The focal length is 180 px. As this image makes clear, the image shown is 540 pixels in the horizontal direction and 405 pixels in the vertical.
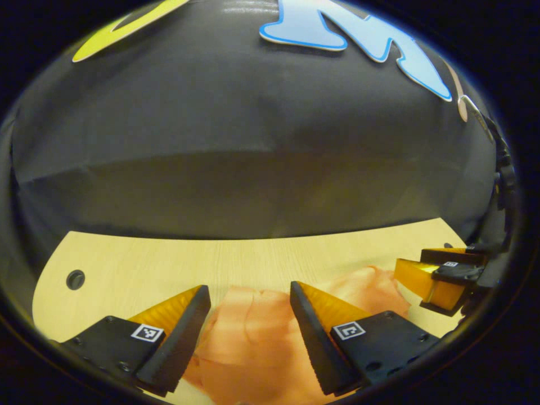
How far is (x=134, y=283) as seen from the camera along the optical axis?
0.204m

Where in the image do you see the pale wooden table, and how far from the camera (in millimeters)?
(154, 264), 249 millimeters

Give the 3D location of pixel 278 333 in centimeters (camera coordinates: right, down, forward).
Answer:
(1.7, 17.6, 16.0)

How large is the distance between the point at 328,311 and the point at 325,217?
0.836 feet

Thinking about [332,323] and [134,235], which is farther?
[134,235]

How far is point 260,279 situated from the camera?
0.259 meters

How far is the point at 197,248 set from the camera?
299mm

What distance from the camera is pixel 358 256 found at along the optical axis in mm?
309

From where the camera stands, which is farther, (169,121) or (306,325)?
(169,121)

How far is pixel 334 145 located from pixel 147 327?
0.306 metres

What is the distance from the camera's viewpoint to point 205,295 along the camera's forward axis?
0.390 ft

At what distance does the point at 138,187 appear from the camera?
0.235 metres

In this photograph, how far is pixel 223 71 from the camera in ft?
0.553

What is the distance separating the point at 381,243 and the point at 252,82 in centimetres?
41.9

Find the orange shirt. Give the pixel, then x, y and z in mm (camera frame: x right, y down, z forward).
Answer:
(256, 337), at (-10, 181, 156)

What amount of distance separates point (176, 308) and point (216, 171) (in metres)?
0.207

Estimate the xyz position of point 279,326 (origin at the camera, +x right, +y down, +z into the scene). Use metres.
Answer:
(0.018, 0.170, 0.170)

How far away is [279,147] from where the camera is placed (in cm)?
24.1

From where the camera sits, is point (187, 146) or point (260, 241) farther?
point (260, 241)
